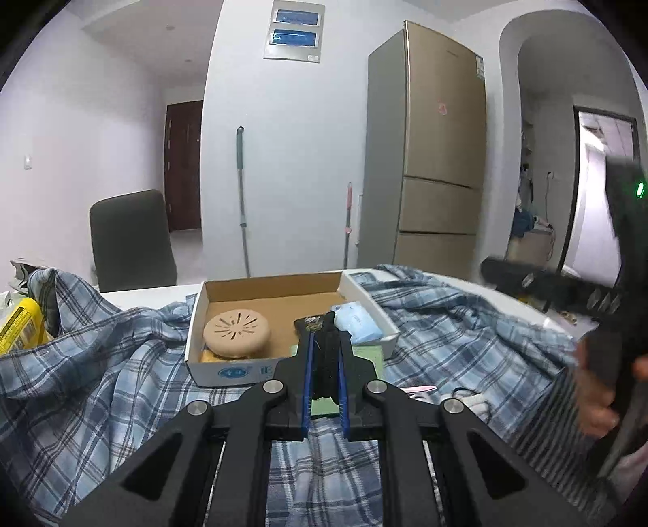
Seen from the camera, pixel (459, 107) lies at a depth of 86.2 centimeters.
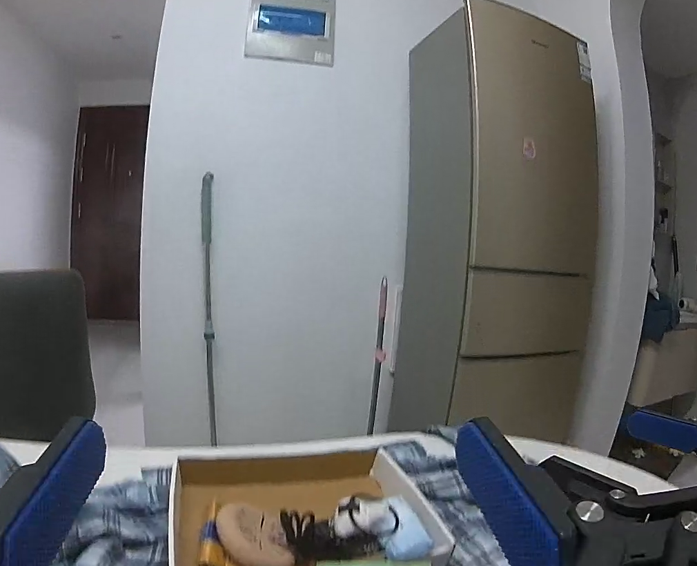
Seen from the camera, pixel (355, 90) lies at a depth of 146.3 centimeters.
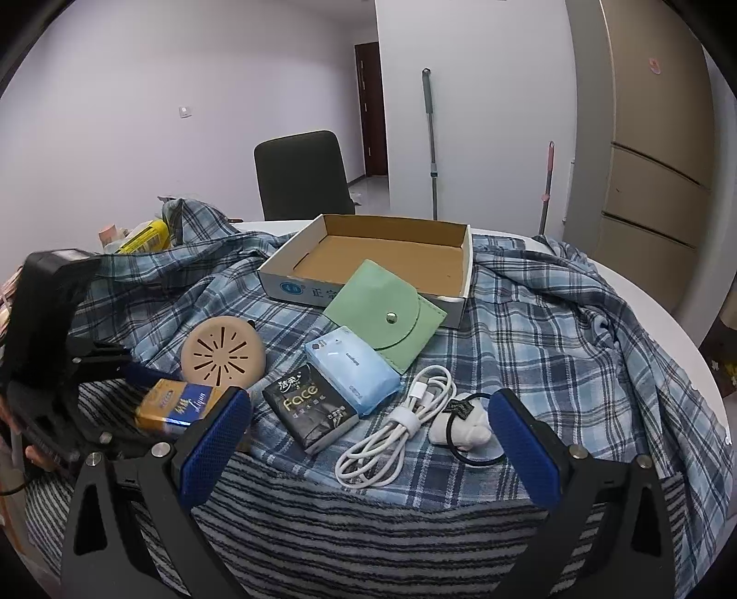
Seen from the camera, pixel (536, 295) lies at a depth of 31.3 centimeters.
